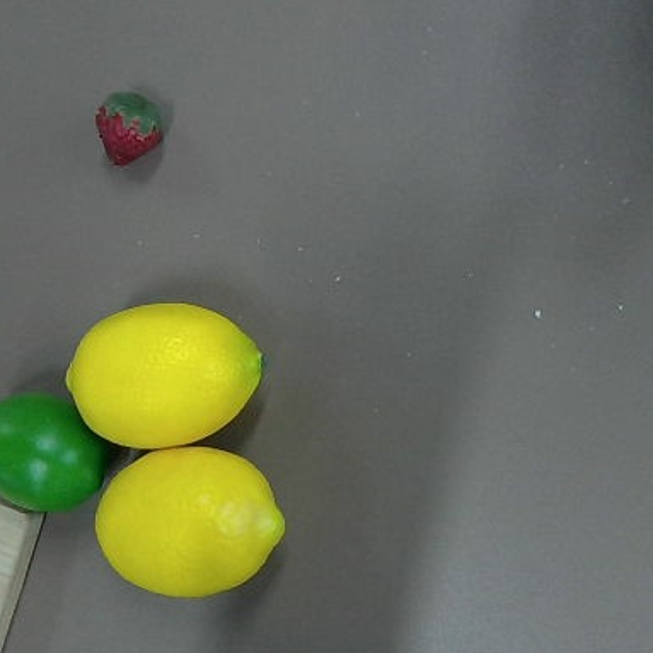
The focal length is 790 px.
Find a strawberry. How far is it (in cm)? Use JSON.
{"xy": [128, 123], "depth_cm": 38.5}
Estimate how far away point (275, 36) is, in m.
0.404
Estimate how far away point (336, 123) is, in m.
0.395
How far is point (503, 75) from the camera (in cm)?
38.1
